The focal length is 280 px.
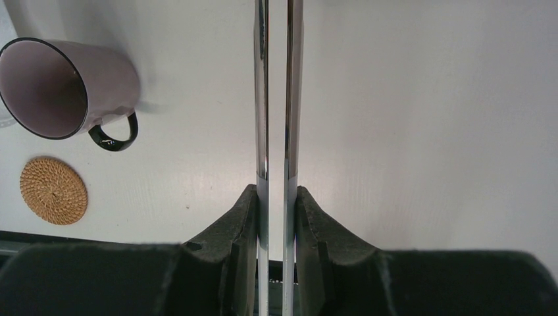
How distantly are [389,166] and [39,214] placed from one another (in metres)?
0.48

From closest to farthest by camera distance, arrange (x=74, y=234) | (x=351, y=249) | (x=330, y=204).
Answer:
(x=351, y=249)
(x=330, y=204)
(x=74, y=234)

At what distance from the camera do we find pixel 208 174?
0.35 metres

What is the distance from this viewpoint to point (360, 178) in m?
0.33

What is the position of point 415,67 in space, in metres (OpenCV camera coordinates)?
(0.134, -0.090, 0.281)

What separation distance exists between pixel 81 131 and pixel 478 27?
38.9 centimetres

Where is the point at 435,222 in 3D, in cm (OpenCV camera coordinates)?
(18.2, 7.6, 33.3)

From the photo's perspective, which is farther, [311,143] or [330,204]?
[330,204]

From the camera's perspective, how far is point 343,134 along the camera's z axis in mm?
313

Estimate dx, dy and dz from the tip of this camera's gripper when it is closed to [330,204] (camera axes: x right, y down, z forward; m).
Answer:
(0.061, 0.039, 0.193)

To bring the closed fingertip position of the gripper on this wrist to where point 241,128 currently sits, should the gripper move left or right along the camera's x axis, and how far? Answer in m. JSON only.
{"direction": "left", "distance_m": 0.044}

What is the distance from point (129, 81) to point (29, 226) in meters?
0.30

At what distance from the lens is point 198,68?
0.31 metres

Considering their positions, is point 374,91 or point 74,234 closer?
point 374,91

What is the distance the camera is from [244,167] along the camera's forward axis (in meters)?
0.34

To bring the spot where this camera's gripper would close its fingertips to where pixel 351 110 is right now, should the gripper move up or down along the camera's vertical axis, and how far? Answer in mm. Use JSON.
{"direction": "up", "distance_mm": 67}

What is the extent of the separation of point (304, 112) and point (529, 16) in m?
0.22

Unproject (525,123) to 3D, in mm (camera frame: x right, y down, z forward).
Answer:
(247, -35, 284)

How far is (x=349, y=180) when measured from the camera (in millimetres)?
329

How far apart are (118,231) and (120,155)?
118 mm

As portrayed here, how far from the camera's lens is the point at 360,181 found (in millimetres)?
328

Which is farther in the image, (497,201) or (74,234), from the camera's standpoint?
(74,234)

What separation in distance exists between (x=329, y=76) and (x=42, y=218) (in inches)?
17.53

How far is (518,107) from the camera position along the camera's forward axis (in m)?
0.28

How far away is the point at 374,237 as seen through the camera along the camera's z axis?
35.0 cm

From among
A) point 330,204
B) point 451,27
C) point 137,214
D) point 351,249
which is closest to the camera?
point 351,249

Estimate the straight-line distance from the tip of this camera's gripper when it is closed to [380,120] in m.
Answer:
0.20
